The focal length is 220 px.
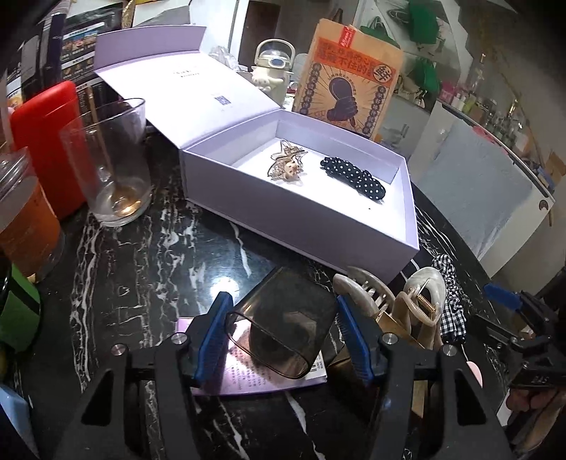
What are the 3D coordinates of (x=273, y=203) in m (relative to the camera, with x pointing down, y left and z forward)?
(-0.028, 0.007, 0.170)

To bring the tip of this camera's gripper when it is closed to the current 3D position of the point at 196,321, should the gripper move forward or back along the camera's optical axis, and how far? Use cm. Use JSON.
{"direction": "back", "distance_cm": 4.4}

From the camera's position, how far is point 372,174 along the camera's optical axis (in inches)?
12.79

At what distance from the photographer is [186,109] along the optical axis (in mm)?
195

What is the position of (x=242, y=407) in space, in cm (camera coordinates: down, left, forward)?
(10.4, 2.5, 10.3)

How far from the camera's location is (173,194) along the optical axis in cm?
21.6

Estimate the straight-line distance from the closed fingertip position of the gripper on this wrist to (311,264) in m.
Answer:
0.065

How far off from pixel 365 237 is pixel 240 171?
0.108m

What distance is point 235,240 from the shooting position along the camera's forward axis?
0.626 feet

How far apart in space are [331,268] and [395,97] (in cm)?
245.4

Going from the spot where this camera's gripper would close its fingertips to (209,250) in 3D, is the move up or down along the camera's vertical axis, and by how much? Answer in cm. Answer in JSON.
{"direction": "up", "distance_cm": 2.5}

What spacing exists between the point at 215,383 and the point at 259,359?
1.20 inches

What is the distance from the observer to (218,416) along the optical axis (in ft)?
0.314

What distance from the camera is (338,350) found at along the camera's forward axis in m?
0.140

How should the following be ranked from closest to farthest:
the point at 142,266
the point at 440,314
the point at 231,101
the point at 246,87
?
the point at 440,314, the point at 142,266, the point at 231,101, the point at 246,87

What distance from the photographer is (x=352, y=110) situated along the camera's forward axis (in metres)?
0.305

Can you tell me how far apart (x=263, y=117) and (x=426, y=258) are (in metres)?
0.292

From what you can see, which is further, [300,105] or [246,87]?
[300,105]

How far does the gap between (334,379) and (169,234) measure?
181 millimetres

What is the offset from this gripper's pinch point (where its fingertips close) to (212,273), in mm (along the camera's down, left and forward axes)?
(-8, 55, 34)

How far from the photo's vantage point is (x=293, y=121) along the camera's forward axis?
0.323 meters

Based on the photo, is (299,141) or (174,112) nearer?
(174,112)

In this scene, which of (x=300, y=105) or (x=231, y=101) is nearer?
(x=231, y=101)

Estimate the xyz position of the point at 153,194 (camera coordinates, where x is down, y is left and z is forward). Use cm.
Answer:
(-5.1, 14.6, 21.1)

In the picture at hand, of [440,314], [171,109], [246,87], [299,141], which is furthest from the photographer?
[299,141]

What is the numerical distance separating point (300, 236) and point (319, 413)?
13.8cm

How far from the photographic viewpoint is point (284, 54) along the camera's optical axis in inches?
15.30
